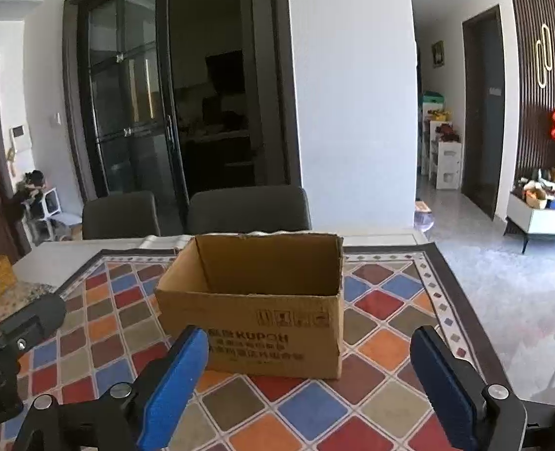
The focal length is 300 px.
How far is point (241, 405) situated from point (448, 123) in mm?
3941

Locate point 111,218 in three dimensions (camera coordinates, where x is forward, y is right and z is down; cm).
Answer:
(103.9, -63.5, -3.6)

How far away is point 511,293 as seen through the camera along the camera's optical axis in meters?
1.45

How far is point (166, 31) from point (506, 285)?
8.572 feet

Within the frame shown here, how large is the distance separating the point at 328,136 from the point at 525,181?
1.70 m

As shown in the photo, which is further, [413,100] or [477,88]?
[477,88]

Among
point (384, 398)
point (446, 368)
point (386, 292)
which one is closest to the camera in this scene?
point (446, 368)

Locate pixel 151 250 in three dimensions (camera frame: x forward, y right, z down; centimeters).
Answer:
(82.8, -36.8, 6.7)

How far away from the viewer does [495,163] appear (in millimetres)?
2440

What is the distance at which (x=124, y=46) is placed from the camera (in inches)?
59.54

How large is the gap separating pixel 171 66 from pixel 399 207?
1.53 m

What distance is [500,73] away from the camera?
203.8 centimetres

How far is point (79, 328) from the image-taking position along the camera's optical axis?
20.22 inches

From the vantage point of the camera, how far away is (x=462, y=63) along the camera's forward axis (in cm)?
262.6

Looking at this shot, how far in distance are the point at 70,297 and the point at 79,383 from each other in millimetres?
324

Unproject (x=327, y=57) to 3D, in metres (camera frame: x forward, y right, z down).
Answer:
(1.276, 0.217, -0.803)

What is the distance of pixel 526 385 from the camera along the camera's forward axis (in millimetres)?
876

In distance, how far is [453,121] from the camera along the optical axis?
318.5cm

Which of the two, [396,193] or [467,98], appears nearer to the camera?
[396,193]

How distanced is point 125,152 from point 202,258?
1.68m

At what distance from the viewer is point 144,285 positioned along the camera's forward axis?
649mm

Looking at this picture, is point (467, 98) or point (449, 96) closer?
point (467, 98)

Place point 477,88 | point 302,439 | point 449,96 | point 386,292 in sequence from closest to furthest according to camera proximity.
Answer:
point 302,439, point 386,292, point 477,88, point 449,96
